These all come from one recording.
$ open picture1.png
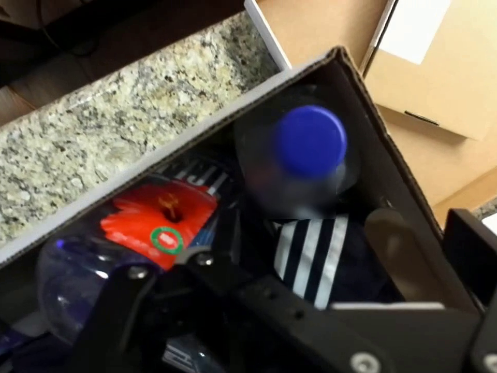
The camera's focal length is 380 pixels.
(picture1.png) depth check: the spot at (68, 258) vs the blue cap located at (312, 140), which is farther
spot at (68, 258)

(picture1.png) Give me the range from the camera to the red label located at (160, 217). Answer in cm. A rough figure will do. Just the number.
19

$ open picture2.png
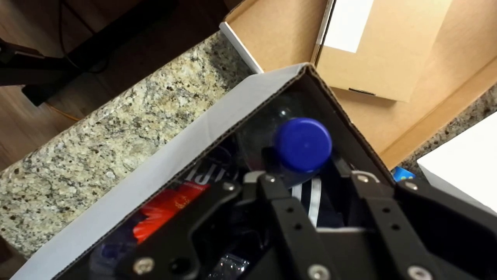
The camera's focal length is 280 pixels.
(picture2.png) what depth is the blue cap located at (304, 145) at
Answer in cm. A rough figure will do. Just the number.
15

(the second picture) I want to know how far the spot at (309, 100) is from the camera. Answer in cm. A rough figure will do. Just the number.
19

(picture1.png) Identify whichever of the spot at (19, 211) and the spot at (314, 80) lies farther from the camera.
spot at (19, 211)

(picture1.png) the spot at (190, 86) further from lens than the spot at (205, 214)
Yes

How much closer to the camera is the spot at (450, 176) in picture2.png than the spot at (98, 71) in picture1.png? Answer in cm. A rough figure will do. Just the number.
82

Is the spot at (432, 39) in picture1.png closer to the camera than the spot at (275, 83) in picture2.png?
No

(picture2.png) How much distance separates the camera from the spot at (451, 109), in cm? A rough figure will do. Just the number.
46

